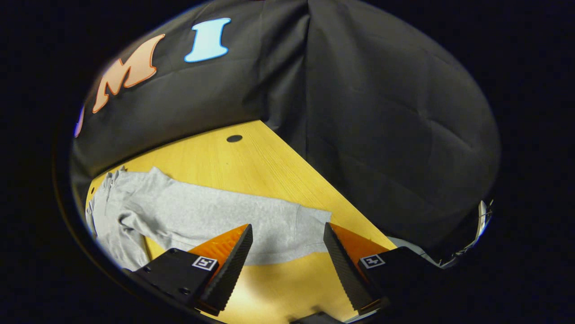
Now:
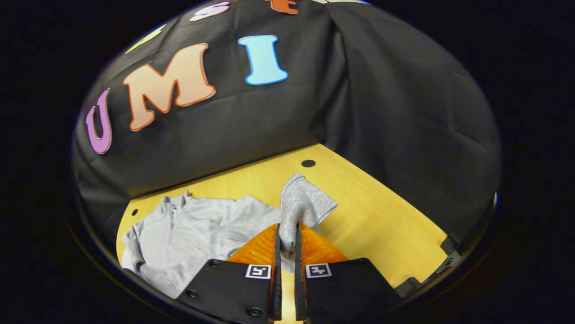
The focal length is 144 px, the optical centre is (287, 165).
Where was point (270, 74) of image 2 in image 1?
[210, 51]
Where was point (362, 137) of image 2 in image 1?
[312, 116]
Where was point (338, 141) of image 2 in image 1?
[282, 119]
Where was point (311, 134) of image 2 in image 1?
[246, 109]
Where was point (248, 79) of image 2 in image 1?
[186, 57]
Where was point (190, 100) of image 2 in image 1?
[134, 81]
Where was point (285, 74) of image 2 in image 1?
[224, 50]
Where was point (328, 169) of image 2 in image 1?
[251, 145]
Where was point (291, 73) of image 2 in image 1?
[232, 48]
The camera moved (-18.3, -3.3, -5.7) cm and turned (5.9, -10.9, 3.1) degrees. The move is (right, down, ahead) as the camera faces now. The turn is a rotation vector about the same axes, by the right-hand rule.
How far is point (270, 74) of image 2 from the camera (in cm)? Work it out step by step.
Match in image 1: (210, 51)
Lens distortion: too large to triangulate
Depth by eye ≈ 46.2 cm
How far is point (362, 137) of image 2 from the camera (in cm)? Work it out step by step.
Match in image 1: (312, 116)
Lens distortion: too large to triangulate
Depth by eye ≈ 72.0 cm
